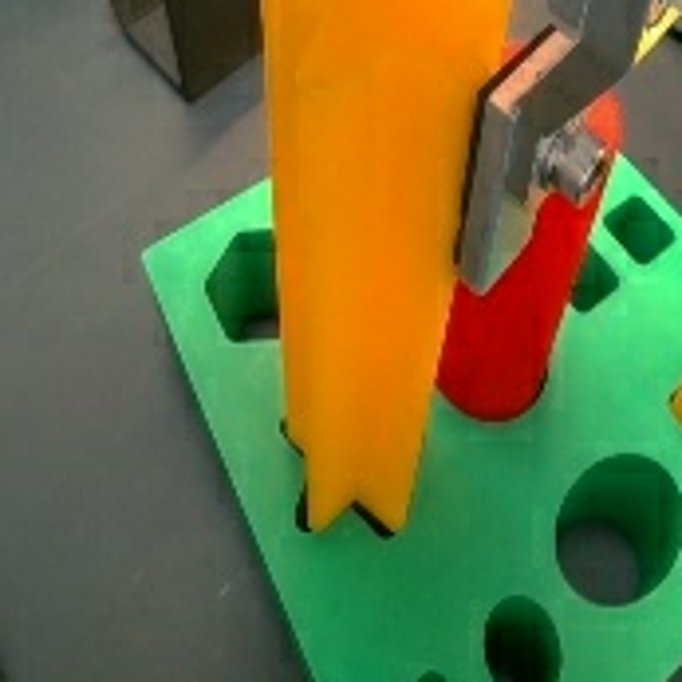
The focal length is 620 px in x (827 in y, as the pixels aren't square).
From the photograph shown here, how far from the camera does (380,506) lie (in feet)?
0.718

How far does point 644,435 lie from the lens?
0.240 meters

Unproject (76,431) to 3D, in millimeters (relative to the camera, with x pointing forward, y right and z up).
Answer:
(306, -128, -33)

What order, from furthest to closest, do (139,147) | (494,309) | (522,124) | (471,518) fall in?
(139,147), (471,518), (494,309), (522,124)

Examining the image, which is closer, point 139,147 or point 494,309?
point 494,309

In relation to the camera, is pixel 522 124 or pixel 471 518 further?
pixel 471 518

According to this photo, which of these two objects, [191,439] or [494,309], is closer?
[494,309]

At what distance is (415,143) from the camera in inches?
5.01

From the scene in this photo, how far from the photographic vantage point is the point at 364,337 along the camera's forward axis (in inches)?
6.40

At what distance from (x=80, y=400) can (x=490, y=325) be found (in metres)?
0.213

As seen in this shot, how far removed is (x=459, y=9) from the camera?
0.122 m

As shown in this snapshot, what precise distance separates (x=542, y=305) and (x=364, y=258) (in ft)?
0.252

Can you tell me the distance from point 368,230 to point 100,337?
23.2 centimetres

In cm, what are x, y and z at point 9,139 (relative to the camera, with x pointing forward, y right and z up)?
(39.8, -21.4, 9.7)

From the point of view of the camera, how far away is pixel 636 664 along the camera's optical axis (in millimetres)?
206

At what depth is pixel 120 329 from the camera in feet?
1.089

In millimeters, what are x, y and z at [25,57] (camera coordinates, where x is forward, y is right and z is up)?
(435, -224, 152)

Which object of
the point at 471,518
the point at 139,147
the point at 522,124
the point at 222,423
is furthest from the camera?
the point at 139,147

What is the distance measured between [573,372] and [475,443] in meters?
0.050

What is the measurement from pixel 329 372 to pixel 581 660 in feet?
0.384

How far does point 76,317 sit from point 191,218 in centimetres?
7.5

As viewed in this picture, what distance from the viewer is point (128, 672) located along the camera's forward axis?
25.9 centimetres

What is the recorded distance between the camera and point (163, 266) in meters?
0.284
